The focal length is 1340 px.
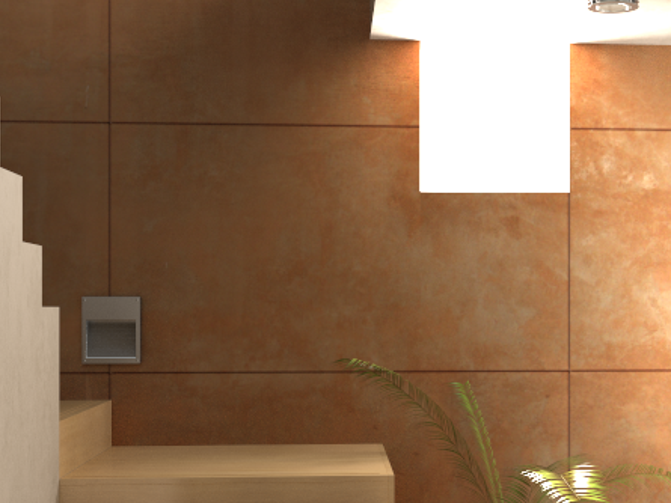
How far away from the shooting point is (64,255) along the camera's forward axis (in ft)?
17.4

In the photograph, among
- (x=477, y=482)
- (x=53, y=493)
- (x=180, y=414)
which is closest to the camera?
(x=53, y=493)

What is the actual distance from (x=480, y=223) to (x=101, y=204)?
1.48m

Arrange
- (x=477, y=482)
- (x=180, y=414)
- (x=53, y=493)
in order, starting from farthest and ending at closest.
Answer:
1. (x=180, y=414)
2. (x=477, y=482)
3. (x=53, y=493)

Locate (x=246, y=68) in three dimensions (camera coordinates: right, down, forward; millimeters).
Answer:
(-343, -715, 5328)

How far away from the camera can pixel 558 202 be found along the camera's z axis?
5.31m

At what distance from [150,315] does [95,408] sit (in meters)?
0.51

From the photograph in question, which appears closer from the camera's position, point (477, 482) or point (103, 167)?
point (477, 482)

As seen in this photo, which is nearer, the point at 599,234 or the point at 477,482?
the point at 477,482

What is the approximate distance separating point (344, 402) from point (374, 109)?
1.17 metres

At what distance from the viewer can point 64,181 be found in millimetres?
5306

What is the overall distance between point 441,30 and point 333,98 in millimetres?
507

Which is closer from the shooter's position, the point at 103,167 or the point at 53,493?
the point at 53,493

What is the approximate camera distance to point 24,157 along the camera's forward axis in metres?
5.31

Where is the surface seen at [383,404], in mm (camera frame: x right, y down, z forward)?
(191, 605, 5271)

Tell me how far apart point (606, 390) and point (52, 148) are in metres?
2.37

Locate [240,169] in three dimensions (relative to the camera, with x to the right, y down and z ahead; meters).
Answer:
(-0.37, -0.32, 5.31)

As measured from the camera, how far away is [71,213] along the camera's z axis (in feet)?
17.4

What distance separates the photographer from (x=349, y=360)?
528 centimetres

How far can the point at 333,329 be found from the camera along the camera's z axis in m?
5.28

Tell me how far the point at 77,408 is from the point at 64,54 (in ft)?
4.66

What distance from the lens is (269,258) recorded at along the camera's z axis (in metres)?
5.29

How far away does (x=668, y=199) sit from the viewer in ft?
17.4
